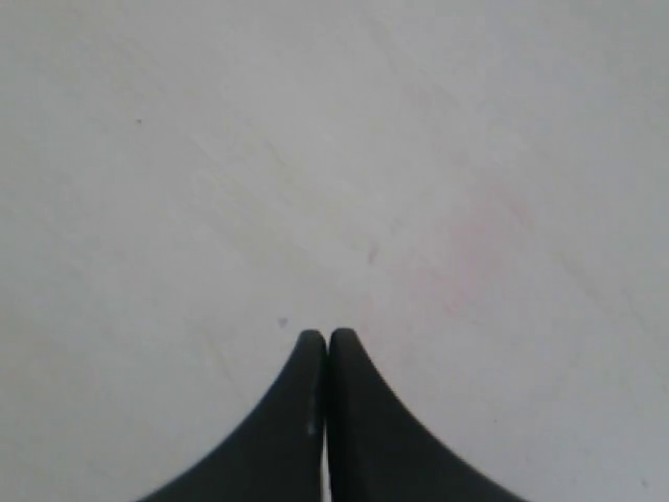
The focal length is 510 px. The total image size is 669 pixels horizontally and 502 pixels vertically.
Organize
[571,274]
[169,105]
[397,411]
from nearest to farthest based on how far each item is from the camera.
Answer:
[397,411], [169,105], [571,274]

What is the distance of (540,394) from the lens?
0.807ft

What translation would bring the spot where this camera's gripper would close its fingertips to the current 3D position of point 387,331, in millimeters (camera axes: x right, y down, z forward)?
(25, 14, 116)

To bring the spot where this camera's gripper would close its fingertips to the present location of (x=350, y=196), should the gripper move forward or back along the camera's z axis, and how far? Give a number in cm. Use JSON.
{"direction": "forward", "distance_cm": 10.8}

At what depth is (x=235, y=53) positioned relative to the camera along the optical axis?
21.8 centimetres

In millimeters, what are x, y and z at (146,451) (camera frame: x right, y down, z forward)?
(-83, 98, 231)

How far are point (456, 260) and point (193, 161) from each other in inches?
4.90

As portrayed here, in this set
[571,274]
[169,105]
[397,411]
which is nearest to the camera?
[397,411]

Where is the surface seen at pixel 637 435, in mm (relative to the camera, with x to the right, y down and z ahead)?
(148, 100, 253)

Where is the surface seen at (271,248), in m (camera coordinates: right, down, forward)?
(-0.027, 0.008, 0.227)

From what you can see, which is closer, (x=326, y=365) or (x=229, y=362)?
(x=326, y=365)

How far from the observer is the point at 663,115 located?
0.238m

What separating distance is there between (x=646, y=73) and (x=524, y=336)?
132 millimetres

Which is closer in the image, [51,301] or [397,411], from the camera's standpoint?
[397,411]

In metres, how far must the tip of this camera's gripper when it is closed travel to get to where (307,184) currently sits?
0.118

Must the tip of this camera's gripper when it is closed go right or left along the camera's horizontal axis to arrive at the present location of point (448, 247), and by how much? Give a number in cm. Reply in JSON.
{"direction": "right", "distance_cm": 5.3}

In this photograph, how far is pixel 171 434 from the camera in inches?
9.12

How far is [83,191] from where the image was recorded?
21.7 cm

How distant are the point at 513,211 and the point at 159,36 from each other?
0.562 feet

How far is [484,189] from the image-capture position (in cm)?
23.4

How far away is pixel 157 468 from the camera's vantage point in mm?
232

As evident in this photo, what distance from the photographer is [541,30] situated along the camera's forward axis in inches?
9.03

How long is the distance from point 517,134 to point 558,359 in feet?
0.352

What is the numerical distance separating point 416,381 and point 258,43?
0.166m

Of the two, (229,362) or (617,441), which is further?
(617,441)

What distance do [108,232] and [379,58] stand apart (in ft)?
0.453

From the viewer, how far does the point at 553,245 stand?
0.239 m
